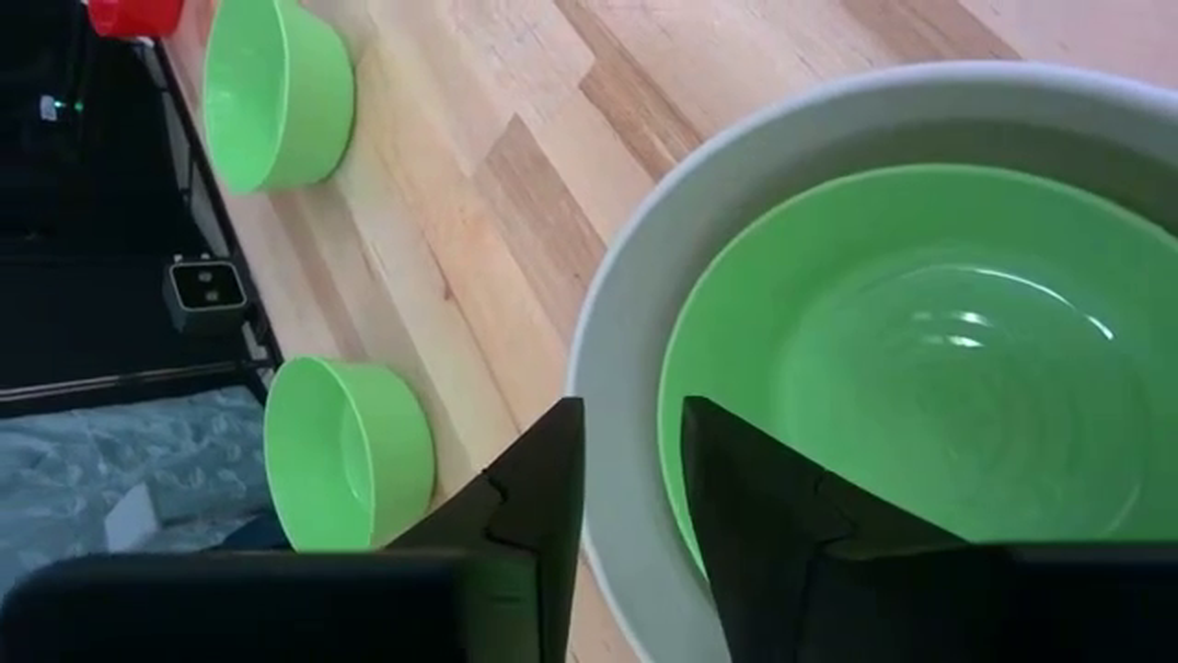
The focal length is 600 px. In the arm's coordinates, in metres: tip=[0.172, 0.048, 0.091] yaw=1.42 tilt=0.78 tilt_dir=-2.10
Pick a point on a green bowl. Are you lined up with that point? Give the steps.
Green bowl: pixel (900, 369)
Going straight down, the gripper lands at: (830, 369)
Offset right in the picture ≈ 0.018 m
Offset up in the picture ≈ 0.002 m
Picture right, in the arm's axes = (cos(yaw), sin(yaw)) = (cos(1.42), sin(1.42)) = (0.150, 0.989)
Picture up, in the arm's axes = (-sin(yaw), cos(yaw)) = (-0.989, 0.150)
Move = offset right · picture right + offset up · picture up = 0.018 · (0.150, 0.989) + 0.002 · (-0.989, 0.150) = (0.001, 0.018) m
Target = tip + move = (0.172, 0.048) + (0.001, 0.018) = (0.173, 0.066) m
Distance to move = √(0.001² + 0.018²) = 0.018 m
Lined up (within 0.02 m)? 0.018 < 0.02, so yes
